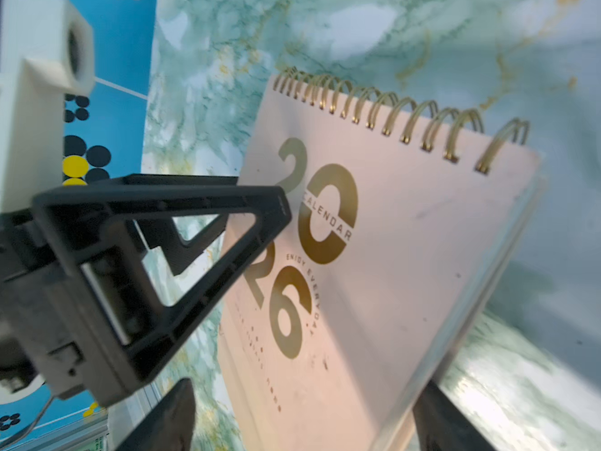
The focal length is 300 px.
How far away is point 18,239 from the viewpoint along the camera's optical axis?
0.322 feet

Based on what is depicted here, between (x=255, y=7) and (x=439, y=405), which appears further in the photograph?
(x=255, y=7)

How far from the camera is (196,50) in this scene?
25.5 cm

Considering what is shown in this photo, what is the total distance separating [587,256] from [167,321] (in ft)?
0.458

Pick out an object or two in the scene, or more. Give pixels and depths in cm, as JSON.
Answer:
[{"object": "peach calendar", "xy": [384, 262], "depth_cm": 10.6}]

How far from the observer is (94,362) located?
9.9 centimetres

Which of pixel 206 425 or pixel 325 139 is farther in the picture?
pixel 206 425

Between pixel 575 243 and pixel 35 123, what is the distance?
8.26 inches

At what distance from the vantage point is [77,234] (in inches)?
3.77

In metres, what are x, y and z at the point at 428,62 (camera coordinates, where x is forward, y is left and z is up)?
(0.124, -0.052, 0.062)

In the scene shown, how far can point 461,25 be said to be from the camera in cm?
11.5

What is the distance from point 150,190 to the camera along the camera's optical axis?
0.341 ft

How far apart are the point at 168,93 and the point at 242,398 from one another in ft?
0.888

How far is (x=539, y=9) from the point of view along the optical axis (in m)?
0.099

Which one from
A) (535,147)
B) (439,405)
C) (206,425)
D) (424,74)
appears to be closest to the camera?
(439,405)

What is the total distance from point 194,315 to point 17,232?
0.063 meters

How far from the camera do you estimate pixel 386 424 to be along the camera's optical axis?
0.328 ft

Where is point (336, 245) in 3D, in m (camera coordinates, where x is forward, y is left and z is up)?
(0.124, -0.015, -0.008)
